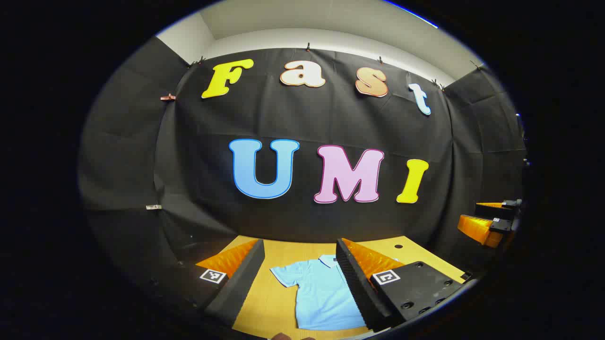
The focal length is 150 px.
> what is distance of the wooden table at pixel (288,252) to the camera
Maybe 71.8 centimeters.
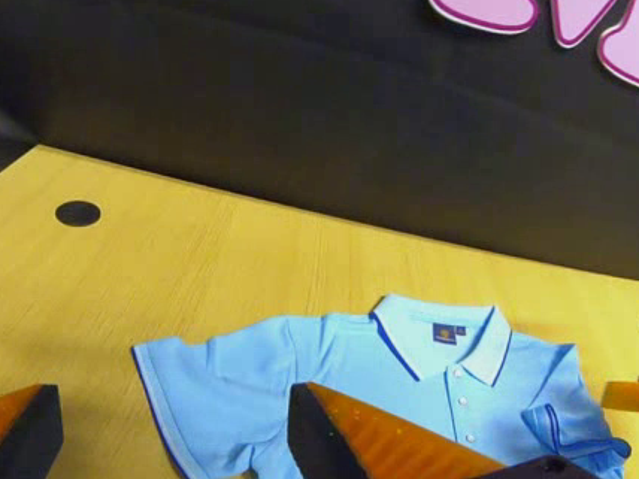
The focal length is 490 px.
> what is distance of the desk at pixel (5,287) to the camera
Maybe 38.3 centimeters.
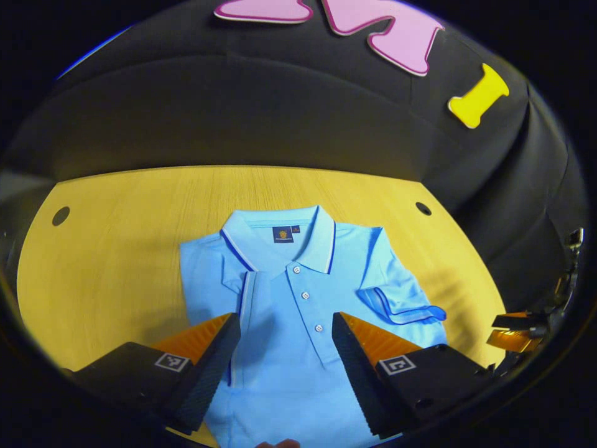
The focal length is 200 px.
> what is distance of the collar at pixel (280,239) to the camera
Maybe 28.9 centimeters.
